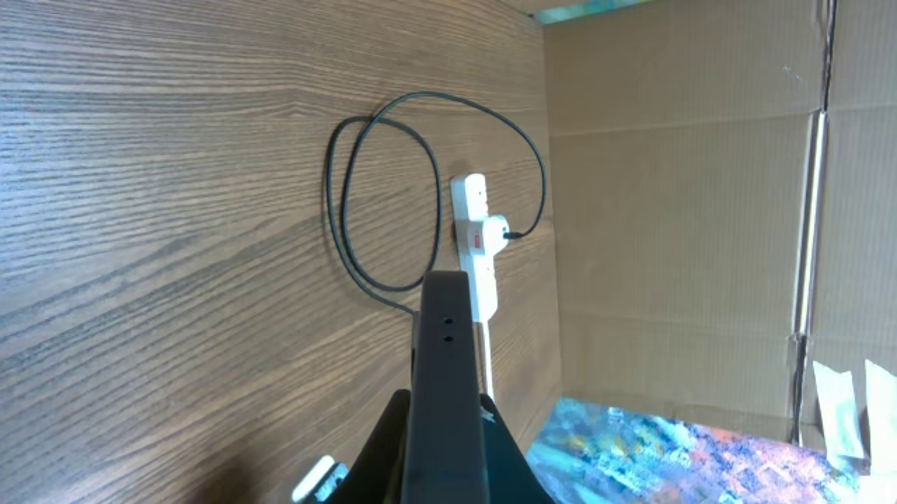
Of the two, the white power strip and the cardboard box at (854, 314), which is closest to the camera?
The white power strip is closest.
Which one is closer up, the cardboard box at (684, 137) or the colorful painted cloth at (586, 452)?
Should be the cardboard box.
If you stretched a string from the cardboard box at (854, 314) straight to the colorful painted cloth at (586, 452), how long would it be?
My estimate is 60.3 cm.
